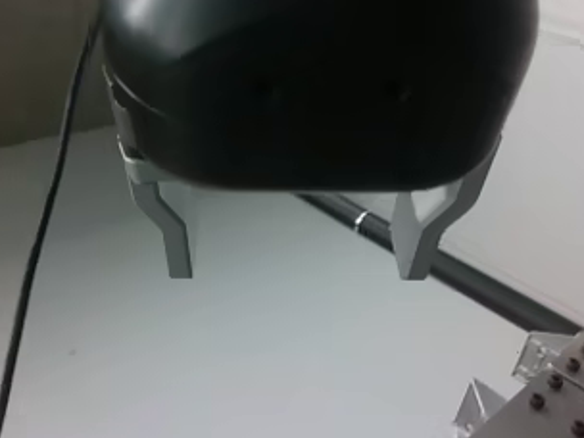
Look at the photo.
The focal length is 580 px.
i need the depth for point (24, 43)
roughly 1934 mm
I'd like the distance from the camera to point (50, 406).
roughly 1120 mm
Which one's nearer, point (486, 294) or point (168, 379)?
point (486, 294)
Could you estimate how far point (331, 419) is from the camera?
roughly 1179 mm
Tell me the depth offset from point (73, 385) to point (79, 208).
roughly 611 mm
